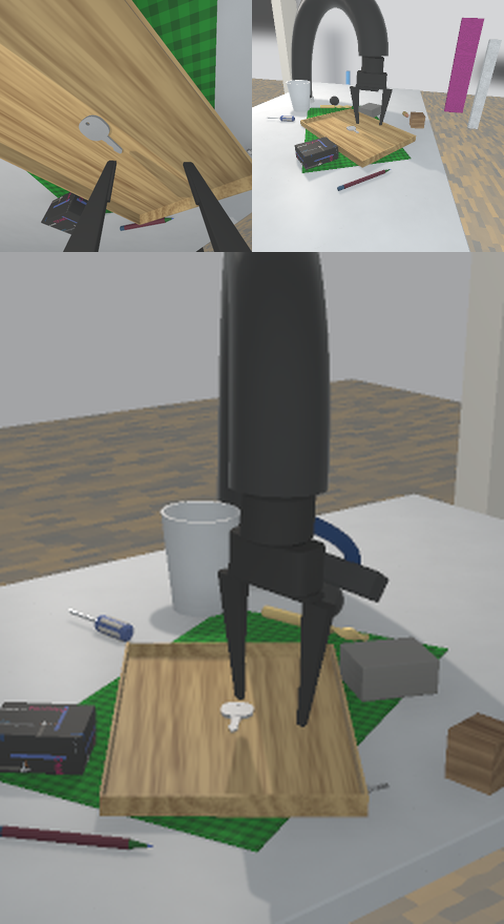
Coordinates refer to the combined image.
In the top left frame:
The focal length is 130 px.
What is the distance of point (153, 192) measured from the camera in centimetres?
19.5

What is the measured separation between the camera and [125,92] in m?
0.109

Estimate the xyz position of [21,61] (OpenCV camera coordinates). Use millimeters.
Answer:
(-80, -50, 104)

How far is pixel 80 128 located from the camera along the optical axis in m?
0.132

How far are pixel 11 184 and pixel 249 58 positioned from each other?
13.47 inches

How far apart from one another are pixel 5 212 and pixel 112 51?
0.404m

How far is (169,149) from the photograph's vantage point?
14.1 cm

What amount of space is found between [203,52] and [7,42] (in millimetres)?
140

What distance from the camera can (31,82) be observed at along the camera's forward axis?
4.45 inches

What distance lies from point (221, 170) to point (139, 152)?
0.102 meters

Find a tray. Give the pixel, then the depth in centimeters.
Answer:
(103, 69), 9.9 centimeters

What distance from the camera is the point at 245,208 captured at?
20.6 cm

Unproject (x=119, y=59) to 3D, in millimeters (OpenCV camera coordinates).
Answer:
(-5, -49, 94)

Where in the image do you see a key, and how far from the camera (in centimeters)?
(98, 131), 13.2 centimeters

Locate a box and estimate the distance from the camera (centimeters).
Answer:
(65,212), 19.0 centimeters

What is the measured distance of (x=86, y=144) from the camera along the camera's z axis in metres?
0.150

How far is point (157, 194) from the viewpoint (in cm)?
19.7

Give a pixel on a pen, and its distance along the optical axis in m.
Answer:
(150,223), 0.256 m
